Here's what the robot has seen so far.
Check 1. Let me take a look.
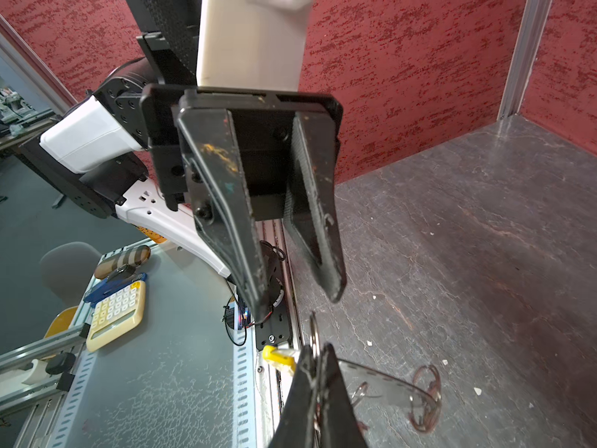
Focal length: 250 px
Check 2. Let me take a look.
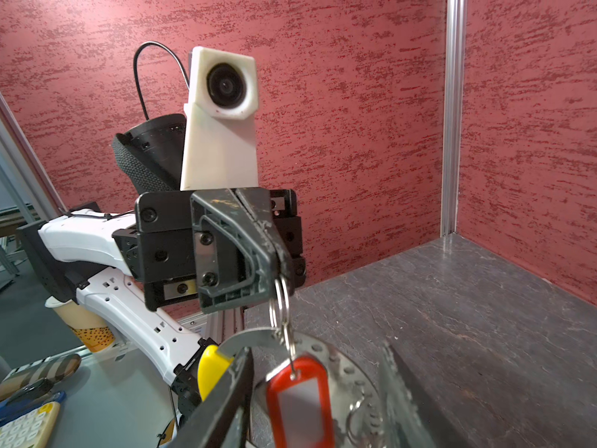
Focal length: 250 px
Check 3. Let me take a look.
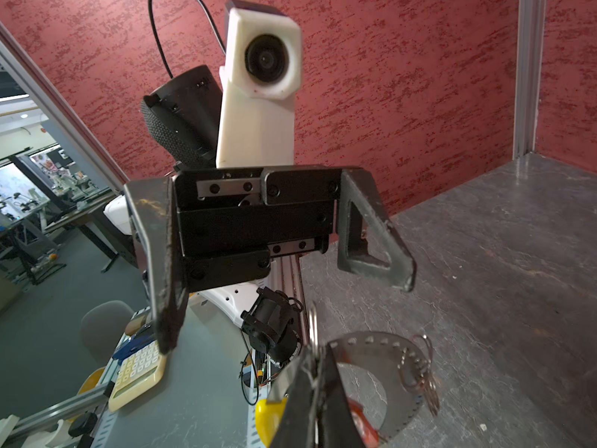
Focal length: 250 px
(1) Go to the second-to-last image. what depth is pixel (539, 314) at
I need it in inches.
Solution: About 19.6 inches
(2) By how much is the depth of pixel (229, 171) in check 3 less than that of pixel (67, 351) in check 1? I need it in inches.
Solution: 18.8 inches
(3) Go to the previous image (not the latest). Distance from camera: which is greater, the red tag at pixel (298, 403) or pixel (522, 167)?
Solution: Pixel (522, 167)
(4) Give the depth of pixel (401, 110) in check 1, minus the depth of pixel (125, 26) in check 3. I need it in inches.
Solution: 6.3 inches
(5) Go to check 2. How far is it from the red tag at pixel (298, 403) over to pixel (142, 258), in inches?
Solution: About 4.4 inches
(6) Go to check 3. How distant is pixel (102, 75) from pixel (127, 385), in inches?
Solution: About 25.2 inches
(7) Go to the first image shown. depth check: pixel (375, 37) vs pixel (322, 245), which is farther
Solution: Pixel (375, 37)
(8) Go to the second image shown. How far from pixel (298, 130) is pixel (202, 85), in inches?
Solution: About 20.7 inches
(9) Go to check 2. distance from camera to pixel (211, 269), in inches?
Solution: About 5.7 inches
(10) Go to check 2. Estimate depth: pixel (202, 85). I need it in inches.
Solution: About 5.3 inches
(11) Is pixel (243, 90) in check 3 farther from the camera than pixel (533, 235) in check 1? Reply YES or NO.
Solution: NO
